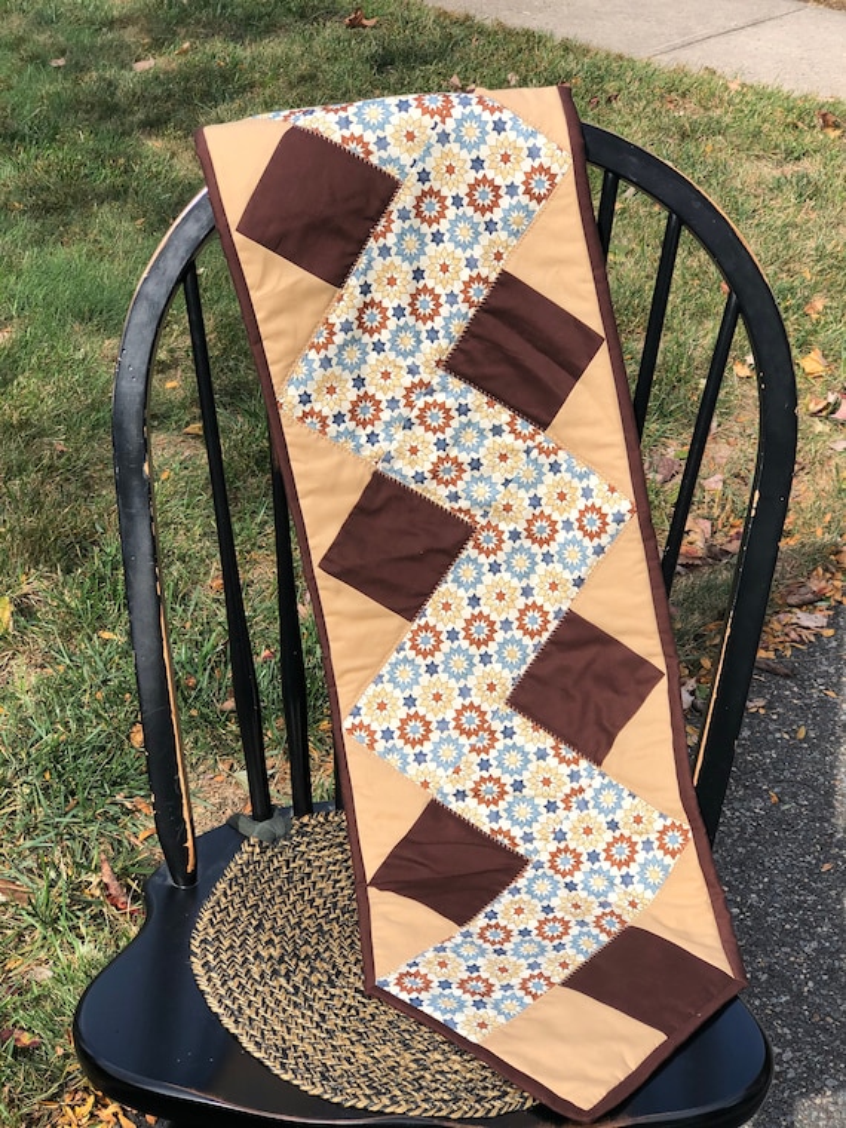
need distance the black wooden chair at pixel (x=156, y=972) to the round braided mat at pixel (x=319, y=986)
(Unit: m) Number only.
0.11
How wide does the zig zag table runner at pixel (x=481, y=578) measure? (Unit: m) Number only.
0.25
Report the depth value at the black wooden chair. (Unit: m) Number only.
1.23
